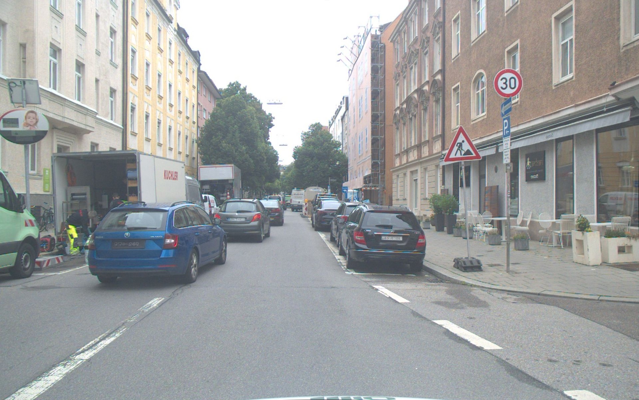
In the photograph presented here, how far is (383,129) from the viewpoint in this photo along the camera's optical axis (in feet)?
160

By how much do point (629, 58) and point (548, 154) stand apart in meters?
5.25

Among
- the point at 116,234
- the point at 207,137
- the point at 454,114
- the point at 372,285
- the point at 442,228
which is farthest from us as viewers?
the point at 207,137

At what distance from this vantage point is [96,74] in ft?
94.9

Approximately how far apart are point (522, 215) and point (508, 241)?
175 centimetres

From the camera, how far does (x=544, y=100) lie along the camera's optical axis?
17.4 m

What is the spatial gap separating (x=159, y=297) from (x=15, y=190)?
177 inches

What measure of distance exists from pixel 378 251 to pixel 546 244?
7281mm

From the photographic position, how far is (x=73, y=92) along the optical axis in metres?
26.0

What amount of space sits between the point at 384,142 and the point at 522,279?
38150 mm

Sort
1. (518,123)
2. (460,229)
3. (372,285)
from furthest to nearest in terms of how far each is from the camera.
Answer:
(460,229)
(518,123)
(372,285)

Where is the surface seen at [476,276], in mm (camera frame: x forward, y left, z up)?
(10995, -3109, -1552)

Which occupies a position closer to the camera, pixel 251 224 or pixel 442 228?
pixel 251 224

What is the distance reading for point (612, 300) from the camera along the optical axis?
27.7 ft

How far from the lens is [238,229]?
59.5ft

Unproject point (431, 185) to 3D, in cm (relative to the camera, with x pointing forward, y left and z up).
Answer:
(3156, -630, 64)

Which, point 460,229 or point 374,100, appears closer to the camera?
point 460,229

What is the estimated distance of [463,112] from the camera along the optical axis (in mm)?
25865

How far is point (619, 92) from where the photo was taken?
490 inches

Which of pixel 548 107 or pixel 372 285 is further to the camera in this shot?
pixel 548 107

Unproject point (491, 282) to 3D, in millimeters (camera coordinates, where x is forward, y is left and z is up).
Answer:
(10956, -3407, -1658)

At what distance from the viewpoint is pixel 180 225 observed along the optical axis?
9.85m

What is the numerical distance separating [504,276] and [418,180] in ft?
88.1
